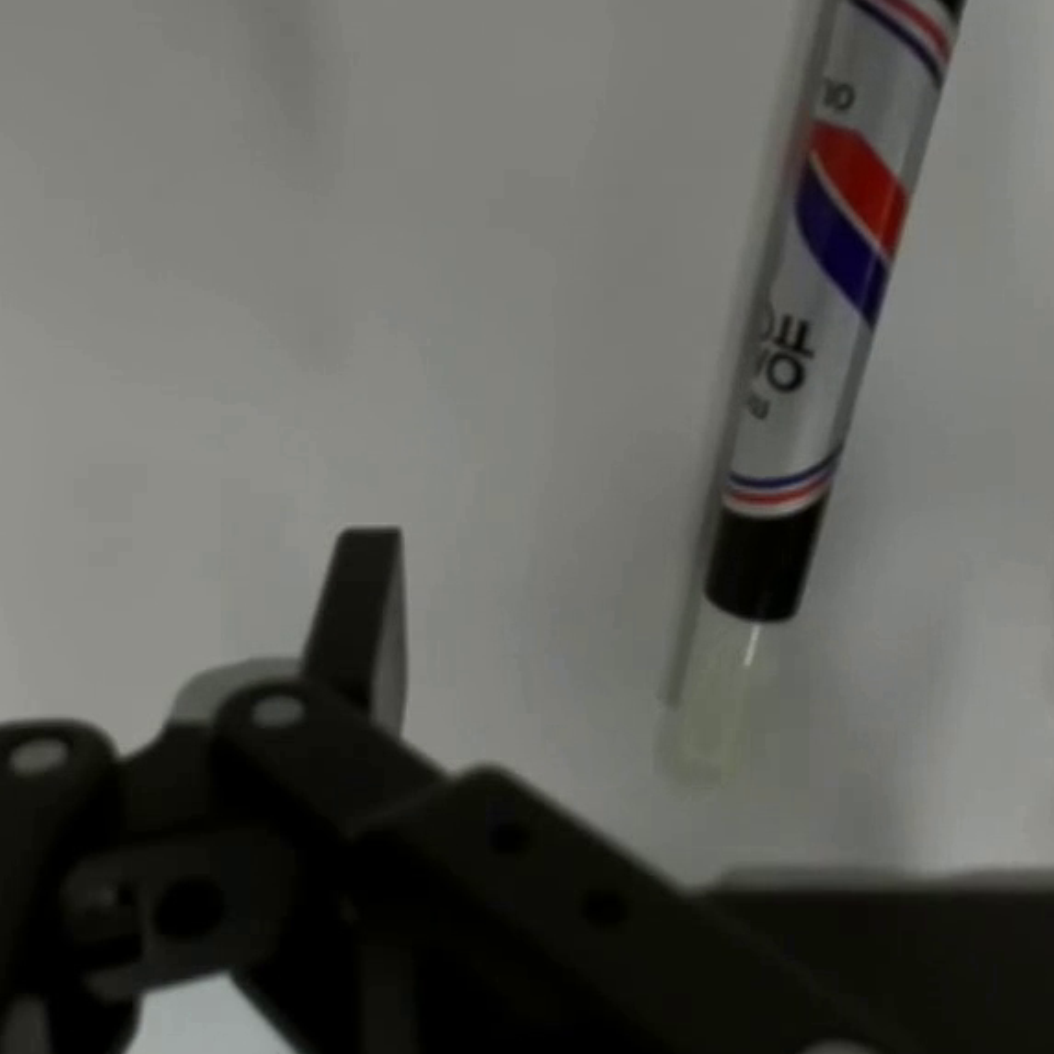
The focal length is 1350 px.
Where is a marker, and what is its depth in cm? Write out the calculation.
Position in the image: (764, 527)
Opposite edges: (776, 253), (886, 282)
Size in the image = sqrt((886 - 776)^2 + (282 - 253)^2) = 114 px
True size: about 1.5 cm
Depth = focal length * true size / size in the image = 1350 * 1.5 / 114 = 17.8 cm
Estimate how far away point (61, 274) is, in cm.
20.8
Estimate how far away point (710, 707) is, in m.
0.213
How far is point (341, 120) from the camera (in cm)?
19.4
